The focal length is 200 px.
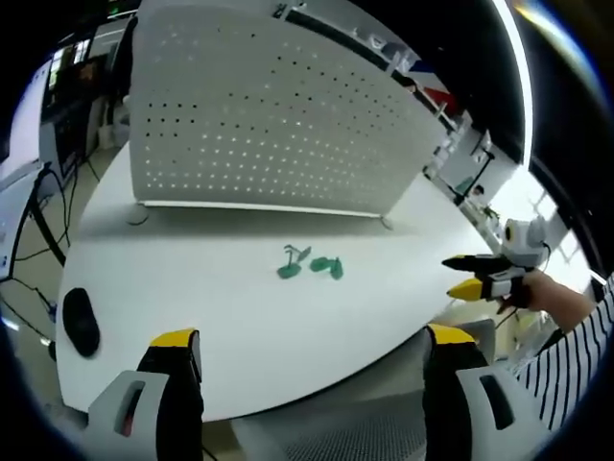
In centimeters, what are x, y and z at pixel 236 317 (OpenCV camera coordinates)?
(-10.7, 12.0, 26.6)

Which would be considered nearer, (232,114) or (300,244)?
(232,114)

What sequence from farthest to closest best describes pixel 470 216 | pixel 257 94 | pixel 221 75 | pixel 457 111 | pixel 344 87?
pixel 457 111
pixel 470 216
pixel 344 87
pixel 257 94
pixel 221 75

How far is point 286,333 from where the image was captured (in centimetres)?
28.0

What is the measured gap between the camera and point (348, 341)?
30.8cm

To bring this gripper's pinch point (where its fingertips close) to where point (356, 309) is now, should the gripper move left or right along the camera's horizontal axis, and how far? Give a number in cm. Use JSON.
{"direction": "right", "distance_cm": 9.1}

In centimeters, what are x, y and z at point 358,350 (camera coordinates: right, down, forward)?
(8.3, 19.6, 30.2)

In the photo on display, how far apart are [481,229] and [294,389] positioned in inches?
139.10

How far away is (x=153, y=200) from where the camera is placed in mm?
314

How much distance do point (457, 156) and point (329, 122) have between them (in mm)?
5222

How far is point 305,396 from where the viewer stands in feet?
0.721

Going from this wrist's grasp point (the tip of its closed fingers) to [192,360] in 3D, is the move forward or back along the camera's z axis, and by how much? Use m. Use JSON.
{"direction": "back", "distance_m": 0.054}

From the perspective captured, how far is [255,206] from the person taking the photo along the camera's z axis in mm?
437

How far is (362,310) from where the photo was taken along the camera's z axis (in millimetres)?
365

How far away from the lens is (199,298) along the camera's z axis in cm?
25.9

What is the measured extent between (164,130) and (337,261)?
41.0cm

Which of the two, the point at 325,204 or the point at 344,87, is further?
the point at 325,204

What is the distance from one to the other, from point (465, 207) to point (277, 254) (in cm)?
344.1

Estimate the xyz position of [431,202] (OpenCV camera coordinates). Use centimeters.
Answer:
(79.7, -21.6, 116.0)

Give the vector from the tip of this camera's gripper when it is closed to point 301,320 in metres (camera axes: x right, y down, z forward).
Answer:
(-0.011, 0.085, 0.182)

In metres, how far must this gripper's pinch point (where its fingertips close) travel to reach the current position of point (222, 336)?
0.186

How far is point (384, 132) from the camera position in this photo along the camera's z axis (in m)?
0.394

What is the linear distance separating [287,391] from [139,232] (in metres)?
0.356

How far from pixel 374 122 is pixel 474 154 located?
202.7cm

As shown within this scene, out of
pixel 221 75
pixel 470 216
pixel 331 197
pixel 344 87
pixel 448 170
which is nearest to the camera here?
pixel 221 75

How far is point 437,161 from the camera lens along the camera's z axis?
12.507 ft

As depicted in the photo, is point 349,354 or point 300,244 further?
point 300,244
